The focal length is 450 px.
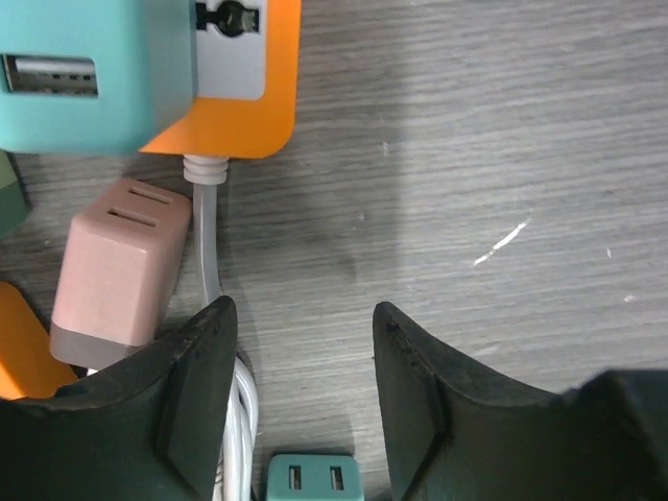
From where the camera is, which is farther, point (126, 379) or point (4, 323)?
point (4, 323)

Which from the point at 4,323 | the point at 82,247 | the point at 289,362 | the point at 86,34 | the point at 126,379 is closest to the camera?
the point at 86,34

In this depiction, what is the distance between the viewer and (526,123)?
14.6 centimetres

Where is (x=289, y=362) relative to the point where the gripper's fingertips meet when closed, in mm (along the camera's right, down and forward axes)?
(-7, 26, 30)

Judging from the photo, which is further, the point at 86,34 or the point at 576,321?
the point at 576,321

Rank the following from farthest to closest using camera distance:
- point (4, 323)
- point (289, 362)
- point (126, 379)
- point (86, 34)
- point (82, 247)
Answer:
point (289, 362)
point (4, 323)
point (82, 247)
point (126, 379)
point (86, 34)

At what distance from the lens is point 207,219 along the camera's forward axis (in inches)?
5.39

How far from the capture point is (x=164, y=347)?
97mm

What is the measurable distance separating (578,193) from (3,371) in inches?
7.50

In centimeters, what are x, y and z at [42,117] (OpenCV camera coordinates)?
(-3.9, -1.8, 5.8)

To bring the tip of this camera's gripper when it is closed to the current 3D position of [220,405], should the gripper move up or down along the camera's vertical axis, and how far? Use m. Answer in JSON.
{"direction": "down", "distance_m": 0.023}

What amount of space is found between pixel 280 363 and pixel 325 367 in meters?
0.018

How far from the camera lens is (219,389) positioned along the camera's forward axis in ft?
0.383

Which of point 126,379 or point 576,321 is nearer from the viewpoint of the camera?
point 126,379

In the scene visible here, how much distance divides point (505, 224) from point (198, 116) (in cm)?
11.2

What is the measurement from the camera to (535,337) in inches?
7.28

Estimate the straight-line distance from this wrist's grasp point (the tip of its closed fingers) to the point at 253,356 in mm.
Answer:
42

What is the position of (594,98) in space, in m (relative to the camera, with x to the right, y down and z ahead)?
(0.081, -0.047, 0.144)

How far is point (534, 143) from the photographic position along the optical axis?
149 millimetres

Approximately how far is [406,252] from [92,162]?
108 mm

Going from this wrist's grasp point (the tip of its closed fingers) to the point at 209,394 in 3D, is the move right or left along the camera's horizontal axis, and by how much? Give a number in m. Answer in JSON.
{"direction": "left", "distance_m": 0.019}

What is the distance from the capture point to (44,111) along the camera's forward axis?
0.058 metres

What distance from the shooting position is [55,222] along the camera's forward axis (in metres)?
0.144

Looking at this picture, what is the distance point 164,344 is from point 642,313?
18.2 cm

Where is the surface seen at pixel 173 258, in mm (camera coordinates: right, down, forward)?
(-46, 2, 126)

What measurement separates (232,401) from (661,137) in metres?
0.172

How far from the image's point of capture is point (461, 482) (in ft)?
0.215
